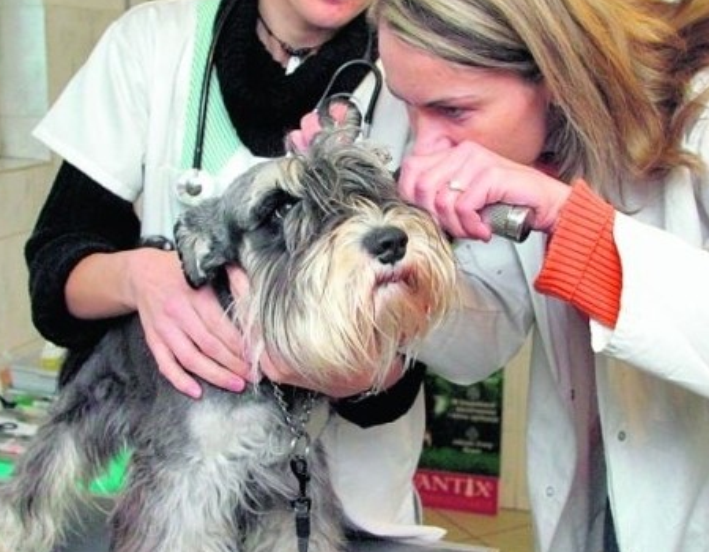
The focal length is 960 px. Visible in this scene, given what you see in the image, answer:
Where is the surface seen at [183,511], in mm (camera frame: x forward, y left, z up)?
(1168, 204, -281)

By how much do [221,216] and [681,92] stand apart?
571 mm

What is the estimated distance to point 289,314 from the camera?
106 cm

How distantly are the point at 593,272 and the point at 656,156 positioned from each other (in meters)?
0.19

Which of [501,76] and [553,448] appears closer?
[501,76]

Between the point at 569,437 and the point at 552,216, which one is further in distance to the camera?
the point at 569,437

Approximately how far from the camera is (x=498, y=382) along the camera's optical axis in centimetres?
354

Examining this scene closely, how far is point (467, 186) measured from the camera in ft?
3.39

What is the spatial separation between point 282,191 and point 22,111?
204 centimetres

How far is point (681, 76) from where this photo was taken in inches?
45.1

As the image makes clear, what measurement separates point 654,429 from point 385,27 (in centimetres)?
60

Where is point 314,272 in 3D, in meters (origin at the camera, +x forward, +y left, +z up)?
(1.05, 0.04, 0.00)

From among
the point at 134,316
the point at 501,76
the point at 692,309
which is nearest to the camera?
the point at 692,309

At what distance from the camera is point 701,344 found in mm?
952

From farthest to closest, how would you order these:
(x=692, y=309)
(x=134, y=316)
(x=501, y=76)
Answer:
(x=134, y=316), (x=501, y=76), (x=692, y=309)

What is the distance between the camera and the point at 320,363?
1079 mm

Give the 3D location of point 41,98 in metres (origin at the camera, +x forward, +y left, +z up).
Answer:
(2.88, 0.92, 0.52)

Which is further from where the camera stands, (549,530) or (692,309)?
(549,530)

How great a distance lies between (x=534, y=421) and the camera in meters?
1.40

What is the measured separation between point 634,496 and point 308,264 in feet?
1.71

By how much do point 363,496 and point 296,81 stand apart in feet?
1.98

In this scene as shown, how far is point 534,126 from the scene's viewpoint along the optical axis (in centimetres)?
118

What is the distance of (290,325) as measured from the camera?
1.06 meters
